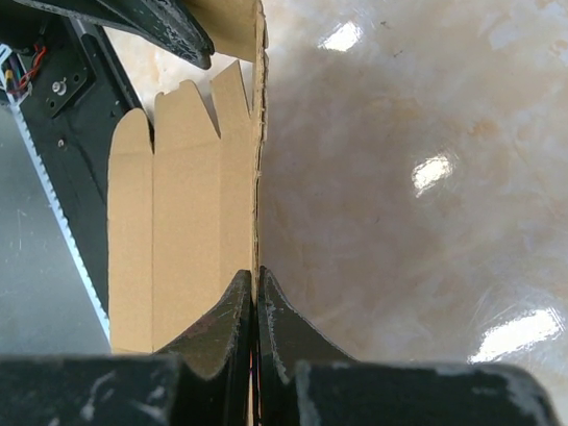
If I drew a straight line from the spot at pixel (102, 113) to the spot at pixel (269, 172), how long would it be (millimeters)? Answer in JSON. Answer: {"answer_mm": 182}
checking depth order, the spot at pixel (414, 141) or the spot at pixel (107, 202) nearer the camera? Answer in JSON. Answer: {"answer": "spot at pixel (414, 141)"}
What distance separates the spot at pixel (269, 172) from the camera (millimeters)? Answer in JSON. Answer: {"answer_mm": 311}
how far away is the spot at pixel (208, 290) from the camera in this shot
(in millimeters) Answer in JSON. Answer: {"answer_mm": 307}
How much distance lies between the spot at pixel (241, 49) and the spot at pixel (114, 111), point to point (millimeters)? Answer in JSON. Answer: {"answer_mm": 246}
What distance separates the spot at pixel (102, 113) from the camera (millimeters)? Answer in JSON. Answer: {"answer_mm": 375}
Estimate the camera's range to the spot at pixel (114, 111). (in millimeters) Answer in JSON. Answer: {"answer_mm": 370}
